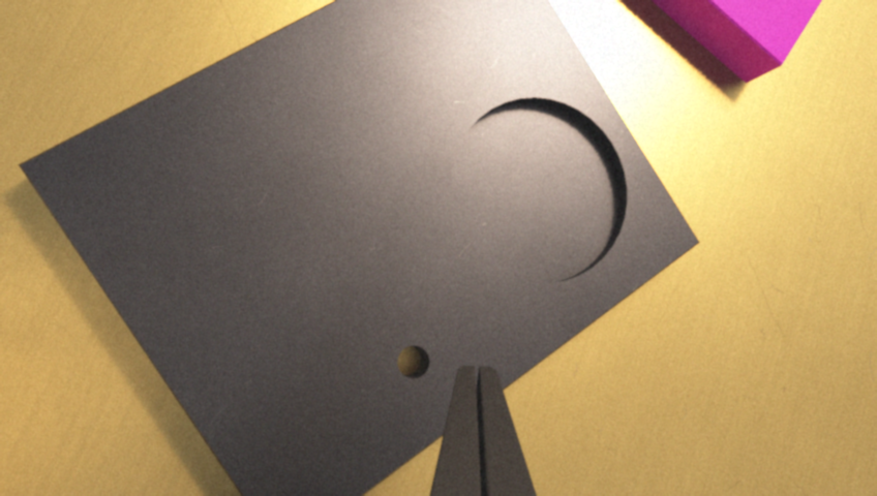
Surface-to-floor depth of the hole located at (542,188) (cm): 0.4
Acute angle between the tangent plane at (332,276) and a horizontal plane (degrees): 0
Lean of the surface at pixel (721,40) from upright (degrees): 0
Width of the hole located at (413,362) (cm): 0.8
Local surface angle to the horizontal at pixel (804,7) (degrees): 0
